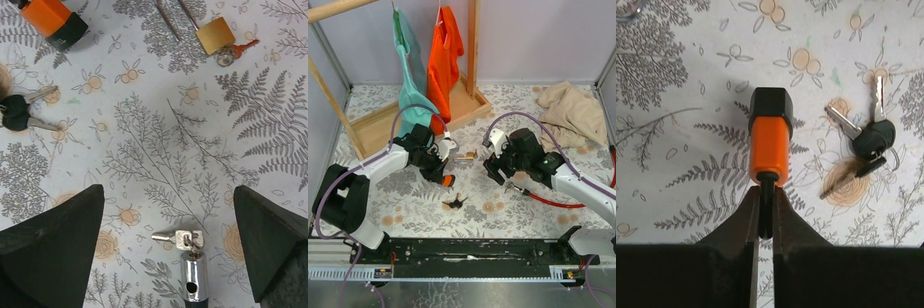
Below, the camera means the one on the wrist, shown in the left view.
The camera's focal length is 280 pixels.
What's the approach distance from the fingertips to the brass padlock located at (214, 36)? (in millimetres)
169 mm
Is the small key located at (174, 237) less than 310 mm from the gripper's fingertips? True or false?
True
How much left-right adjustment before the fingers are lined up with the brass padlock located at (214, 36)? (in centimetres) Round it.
Right: 4 cm
